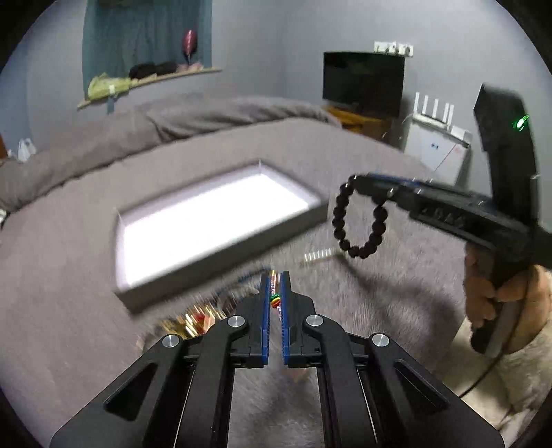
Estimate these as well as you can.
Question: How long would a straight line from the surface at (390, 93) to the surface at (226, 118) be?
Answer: ~41.9 in

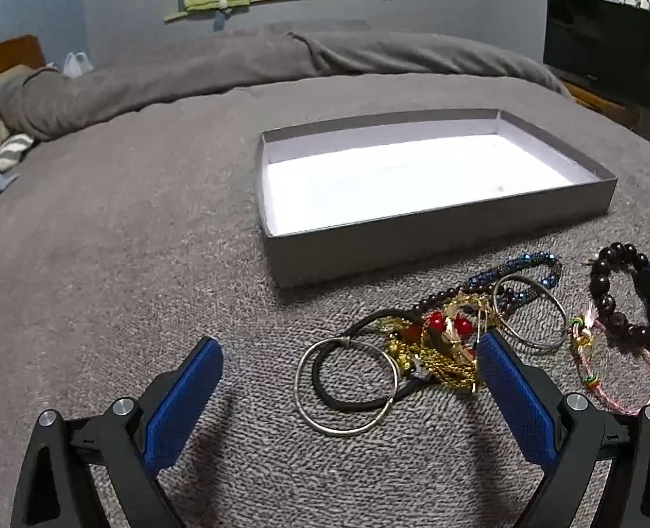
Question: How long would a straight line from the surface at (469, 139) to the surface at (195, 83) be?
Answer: ~26.0 in

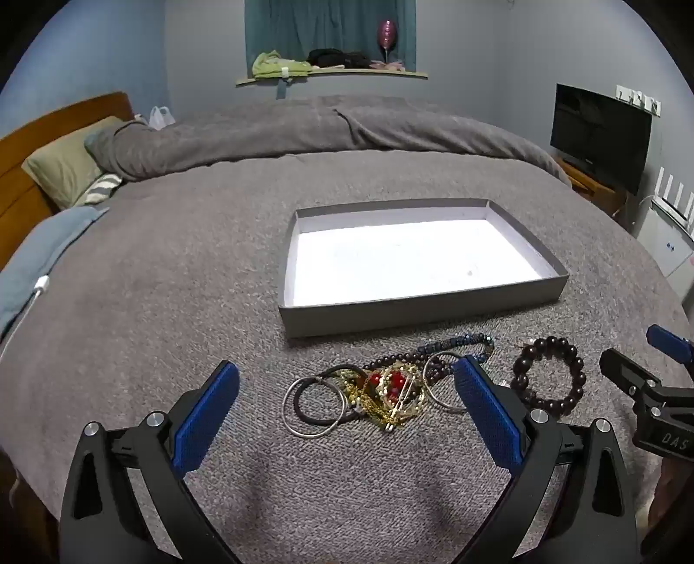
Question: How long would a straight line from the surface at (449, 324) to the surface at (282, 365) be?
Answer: ~5.8 in

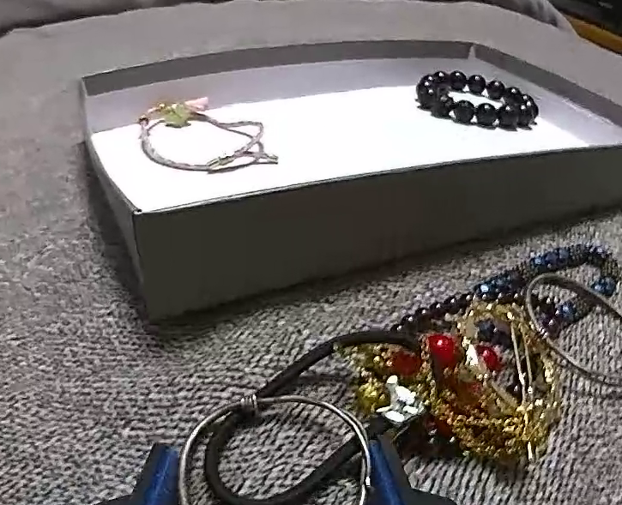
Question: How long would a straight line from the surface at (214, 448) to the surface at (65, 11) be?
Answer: ~28.4 in

